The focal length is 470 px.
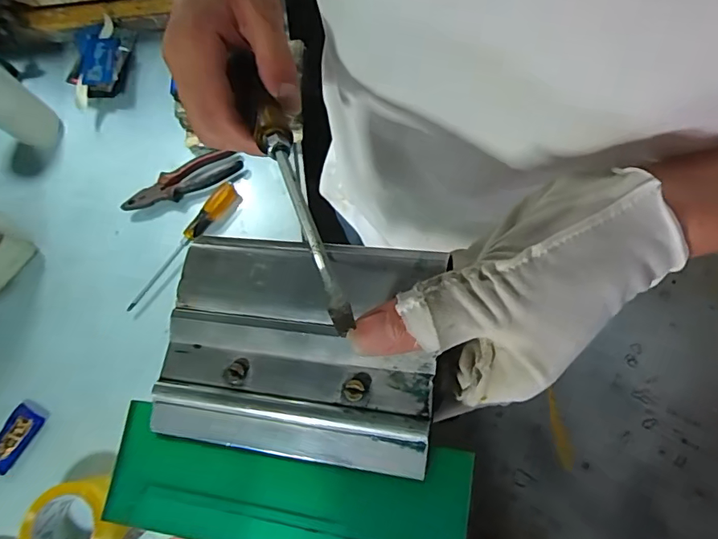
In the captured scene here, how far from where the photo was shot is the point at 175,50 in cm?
28.4

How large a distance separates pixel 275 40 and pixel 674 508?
167.3 cm

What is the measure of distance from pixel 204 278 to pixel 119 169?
0.726m

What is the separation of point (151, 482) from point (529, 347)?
16.9 cm

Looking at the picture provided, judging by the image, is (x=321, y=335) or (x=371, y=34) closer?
(x=321, y=335)

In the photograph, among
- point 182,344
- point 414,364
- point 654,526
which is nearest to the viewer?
point 414,364

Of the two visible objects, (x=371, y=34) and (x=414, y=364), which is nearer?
(x=414, y=364)

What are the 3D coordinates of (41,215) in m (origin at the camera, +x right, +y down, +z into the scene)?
(-0.499, -0.086, 0.782)

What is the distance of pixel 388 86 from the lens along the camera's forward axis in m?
0.283

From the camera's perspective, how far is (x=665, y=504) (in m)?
1.333

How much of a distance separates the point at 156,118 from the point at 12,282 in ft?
1.165

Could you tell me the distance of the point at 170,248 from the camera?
755mm

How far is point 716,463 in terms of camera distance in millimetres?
1330

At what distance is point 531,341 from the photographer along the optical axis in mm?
170

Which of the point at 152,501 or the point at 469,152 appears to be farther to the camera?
the point at 469,152

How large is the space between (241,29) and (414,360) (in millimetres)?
228

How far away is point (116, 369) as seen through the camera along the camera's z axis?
2.426 feet

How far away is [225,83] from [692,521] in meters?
1.697

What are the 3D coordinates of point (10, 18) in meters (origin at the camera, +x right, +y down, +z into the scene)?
(-0.576, -0.416, 0.824)

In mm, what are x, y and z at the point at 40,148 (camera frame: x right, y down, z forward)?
(-525, -201, 820)

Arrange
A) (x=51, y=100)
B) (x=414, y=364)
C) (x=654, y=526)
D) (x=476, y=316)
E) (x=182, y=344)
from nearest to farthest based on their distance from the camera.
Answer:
(x=476, y=316) → (x=414, y=364) → (x=182, y=344) → (x=51, y=100) → (x=654, y=526)

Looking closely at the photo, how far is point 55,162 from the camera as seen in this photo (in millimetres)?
825

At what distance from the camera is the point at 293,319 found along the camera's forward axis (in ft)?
0.664
